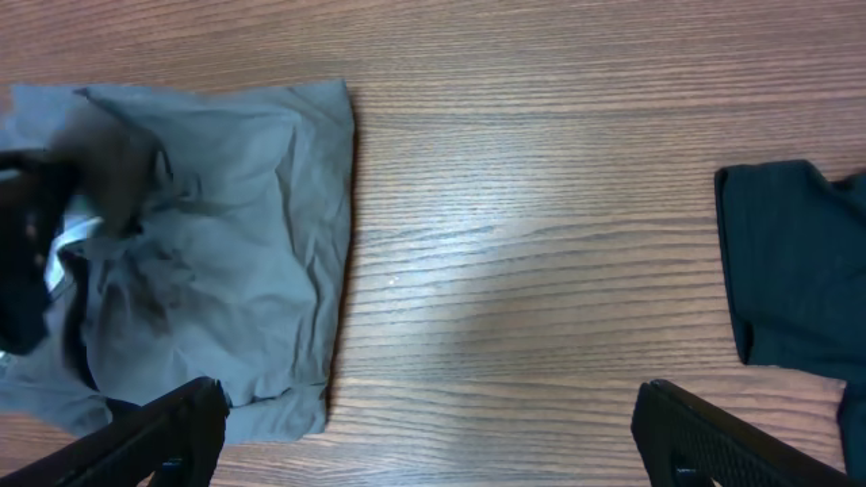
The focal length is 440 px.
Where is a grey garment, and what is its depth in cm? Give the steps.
Location: (214, 288)
Endpoints: (84, 256), (343, 263)
Span in pixels = sqrt((343 - 84)**2 + (263 - 256)**2) = 259 px
True span ~ 18.4 cm
Distance from the camera = focal length * true span / span in pixels = 440 * 18.4 / 259 = 31.3 cm
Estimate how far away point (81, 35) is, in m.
0.396
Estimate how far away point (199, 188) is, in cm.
31.8
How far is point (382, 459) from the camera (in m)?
0.350
